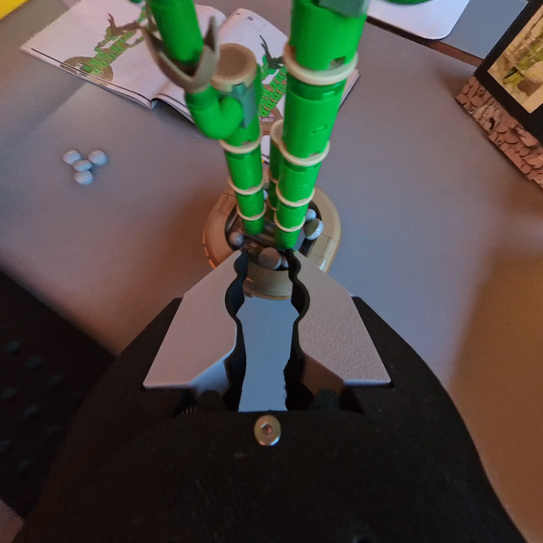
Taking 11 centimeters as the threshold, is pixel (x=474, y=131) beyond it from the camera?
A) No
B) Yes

B

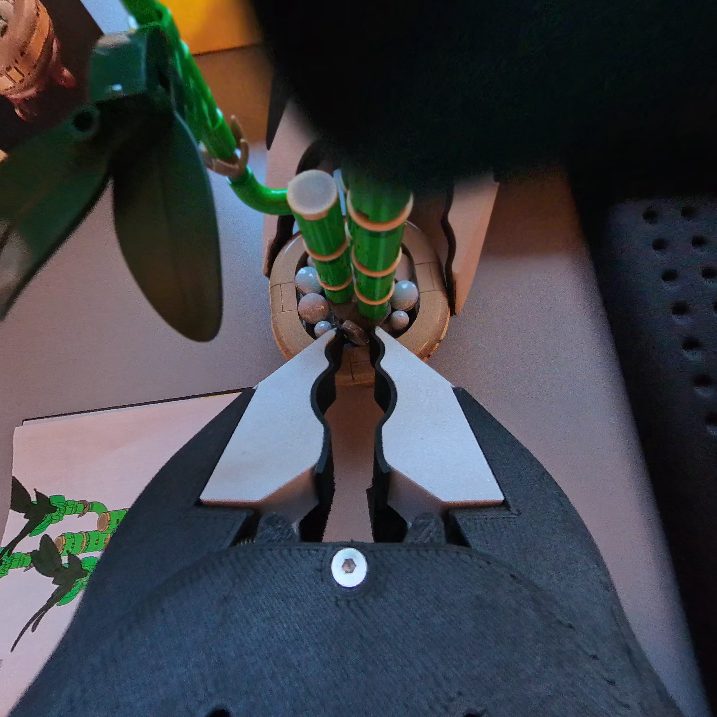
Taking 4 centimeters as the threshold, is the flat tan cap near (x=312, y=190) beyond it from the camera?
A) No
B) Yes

B

